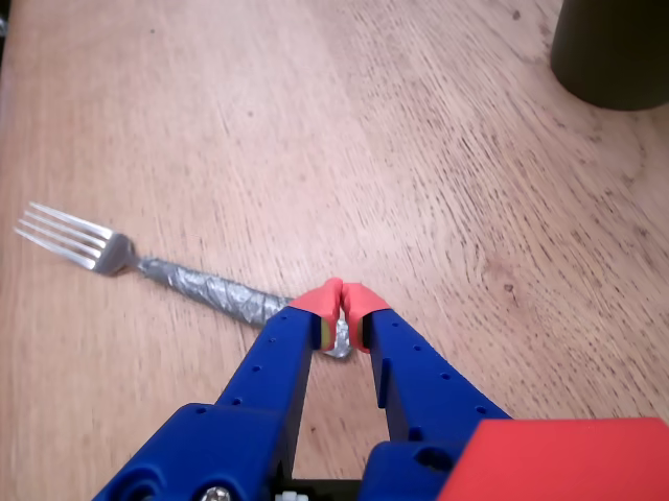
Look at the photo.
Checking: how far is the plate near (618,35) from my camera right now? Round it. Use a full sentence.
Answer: I can't answer that: there isn't a plate in the photo.
Tell me the distance from the viewpoint to point (570,95). Round it. Tell me briefly.
Answer: It's roughly 29 centimetres from the lens.
depth of the fork near (187,277)
Round it. Tell me briefly.
Answer: 25 centimetres.
How far into the scene is point (245,214), counting from the camera? Round it. Tell me briefly.
Answer: It's about 28 centimetres away.
